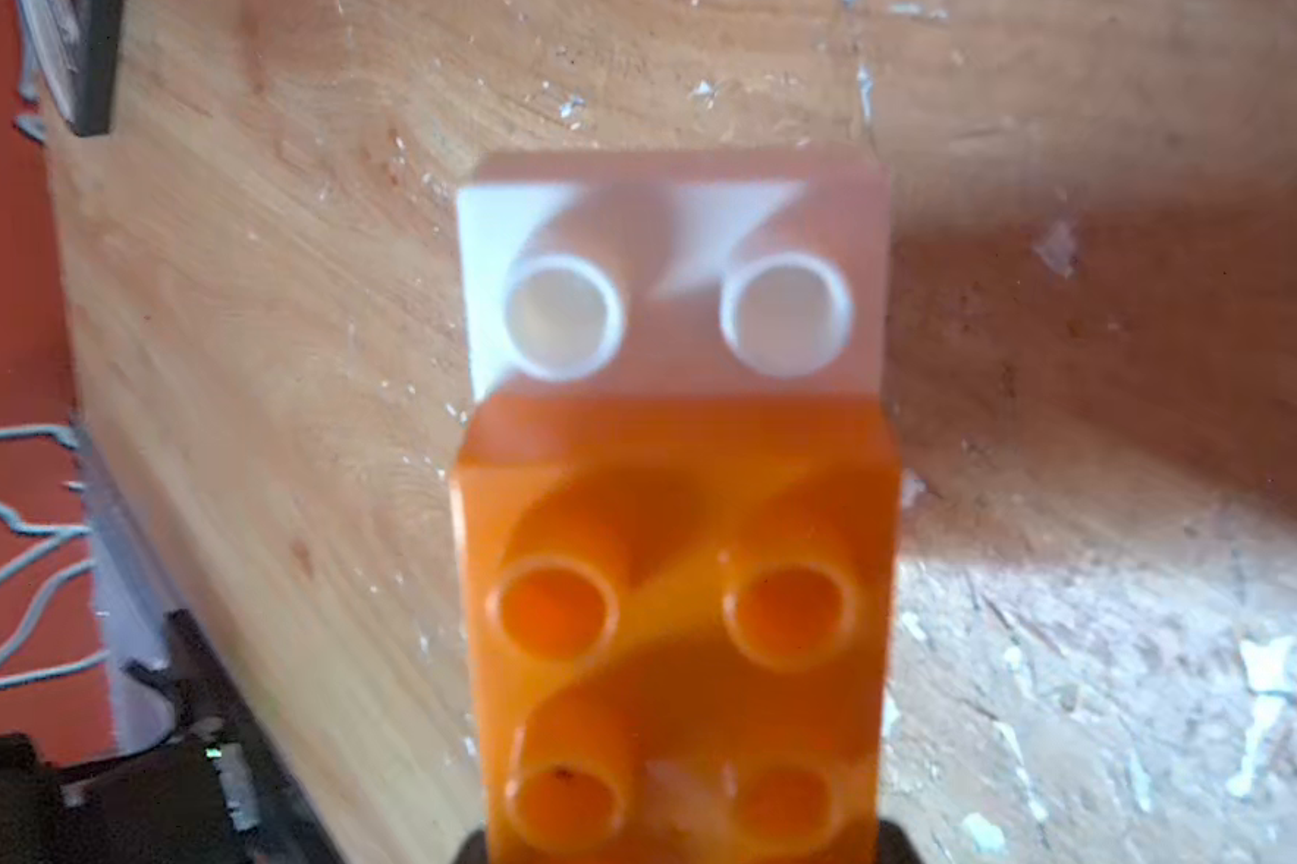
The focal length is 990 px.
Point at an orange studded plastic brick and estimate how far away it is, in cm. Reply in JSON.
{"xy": [680, 537], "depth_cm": 7.1}
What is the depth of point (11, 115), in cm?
59.2
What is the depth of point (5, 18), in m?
0.57
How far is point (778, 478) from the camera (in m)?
0.07
